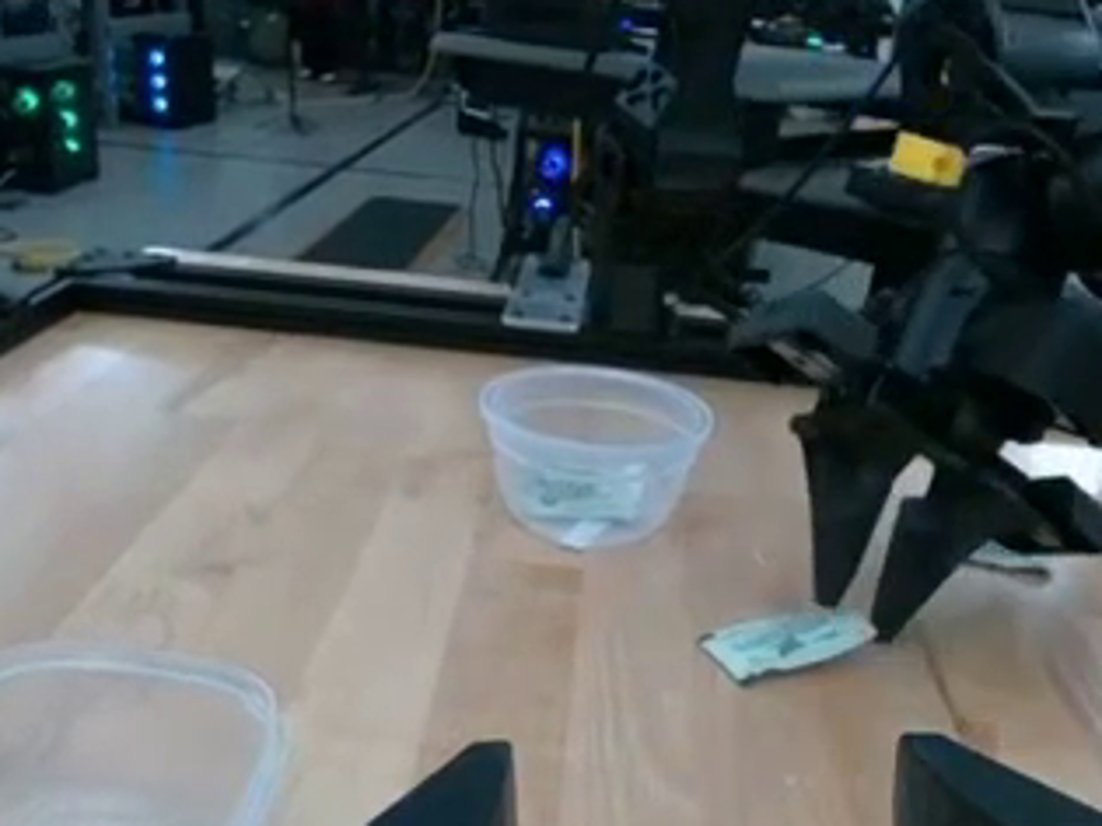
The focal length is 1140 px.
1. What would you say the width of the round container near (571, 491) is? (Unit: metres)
0.090m
